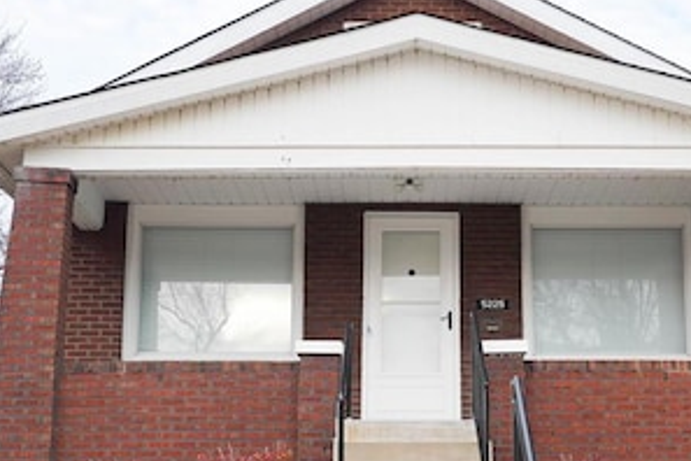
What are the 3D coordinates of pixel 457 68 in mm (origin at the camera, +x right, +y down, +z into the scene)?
(969, -1393, 11270)

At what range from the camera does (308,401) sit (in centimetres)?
1101

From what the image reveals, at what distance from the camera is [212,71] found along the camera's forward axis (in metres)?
11.0

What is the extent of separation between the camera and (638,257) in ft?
41.3

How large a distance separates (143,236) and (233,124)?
2084mm

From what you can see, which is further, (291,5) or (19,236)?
(291,5)

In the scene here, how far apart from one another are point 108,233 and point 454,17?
172 inches

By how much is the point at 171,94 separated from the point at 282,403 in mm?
2847

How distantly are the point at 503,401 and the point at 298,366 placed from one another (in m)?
1.83

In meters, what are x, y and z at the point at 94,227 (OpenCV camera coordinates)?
(-2.41, -0.03, 12.56)

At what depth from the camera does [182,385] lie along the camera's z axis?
11.4 meters

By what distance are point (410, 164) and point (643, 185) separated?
7.51ft

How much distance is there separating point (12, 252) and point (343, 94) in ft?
10.2

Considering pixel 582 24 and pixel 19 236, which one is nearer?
pixel 19 236

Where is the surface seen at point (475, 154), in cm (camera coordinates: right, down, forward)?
(111, -64, 1107)

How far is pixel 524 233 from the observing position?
12554 millimetres

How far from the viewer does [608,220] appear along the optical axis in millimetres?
12614

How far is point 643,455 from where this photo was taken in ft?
36.4

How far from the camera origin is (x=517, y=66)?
436 inches

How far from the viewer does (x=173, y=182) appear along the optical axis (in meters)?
11.9
